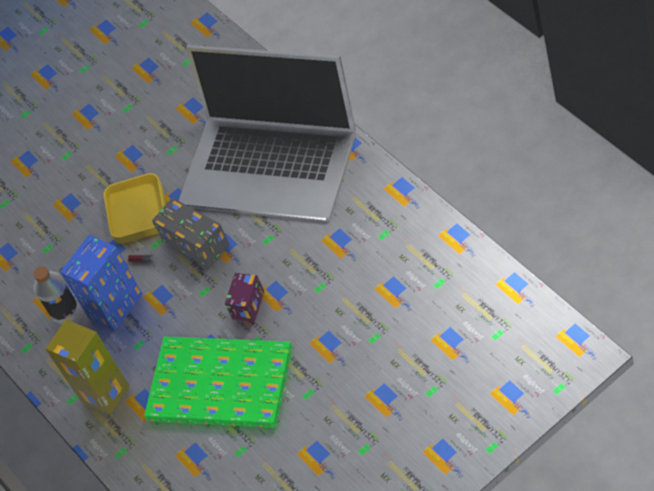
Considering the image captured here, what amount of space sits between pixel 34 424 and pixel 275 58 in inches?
51.23

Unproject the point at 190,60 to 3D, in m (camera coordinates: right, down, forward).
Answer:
(-0.280, -0.381, 3.785)

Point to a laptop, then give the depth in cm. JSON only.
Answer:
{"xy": [270, 132], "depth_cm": 384.6}

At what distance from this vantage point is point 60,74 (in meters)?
4.082

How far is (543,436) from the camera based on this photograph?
131.55 inches

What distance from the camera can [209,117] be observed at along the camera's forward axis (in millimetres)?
3897

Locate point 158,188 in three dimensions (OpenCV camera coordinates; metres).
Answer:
(-0.352, -0.119, 3.842)

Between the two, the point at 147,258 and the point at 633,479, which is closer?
the point at 147,258

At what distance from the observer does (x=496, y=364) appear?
3441 mm

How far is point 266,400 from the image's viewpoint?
3.479m

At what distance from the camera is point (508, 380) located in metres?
3.418

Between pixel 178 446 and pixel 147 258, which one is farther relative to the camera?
pixel 147 258

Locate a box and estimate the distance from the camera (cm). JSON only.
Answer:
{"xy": [190, 232], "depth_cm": 366.8}

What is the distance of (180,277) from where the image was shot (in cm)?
370.8

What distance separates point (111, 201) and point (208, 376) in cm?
51.4

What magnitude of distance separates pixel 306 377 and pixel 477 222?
3.835ft

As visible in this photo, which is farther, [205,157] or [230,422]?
[205,157]

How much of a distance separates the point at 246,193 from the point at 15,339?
0.553 meters

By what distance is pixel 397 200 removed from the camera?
3.698 meters
